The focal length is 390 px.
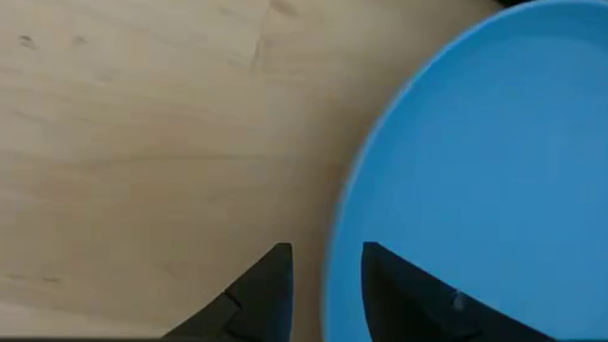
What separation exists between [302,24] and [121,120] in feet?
0.229

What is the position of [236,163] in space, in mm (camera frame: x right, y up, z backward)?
(-24, 3, -138)

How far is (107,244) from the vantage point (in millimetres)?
126

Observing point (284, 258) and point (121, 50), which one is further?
point (121, 50)

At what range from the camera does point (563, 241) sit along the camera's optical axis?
181mm

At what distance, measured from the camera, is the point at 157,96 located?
0.127 meters

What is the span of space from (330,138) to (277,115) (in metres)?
0.022

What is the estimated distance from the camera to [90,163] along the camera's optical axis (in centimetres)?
12.2

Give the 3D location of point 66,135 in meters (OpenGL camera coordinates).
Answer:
(-0.074, 0.011, -0.119)

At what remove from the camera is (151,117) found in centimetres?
12.7

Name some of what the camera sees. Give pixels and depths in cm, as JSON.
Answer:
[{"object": "blue plate", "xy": [504, 177], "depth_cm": 16.6}]

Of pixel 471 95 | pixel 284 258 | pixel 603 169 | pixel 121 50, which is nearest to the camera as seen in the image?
pixel 284 258

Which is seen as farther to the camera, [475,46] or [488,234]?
[488,234]

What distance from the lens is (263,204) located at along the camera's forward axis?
0.143 meters

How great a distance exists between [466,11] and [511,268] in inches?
4.34

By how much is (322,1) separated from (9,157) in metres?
0.114

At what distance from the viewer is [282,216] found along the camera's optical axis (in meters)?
0.146

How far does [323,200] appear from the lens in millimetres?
151
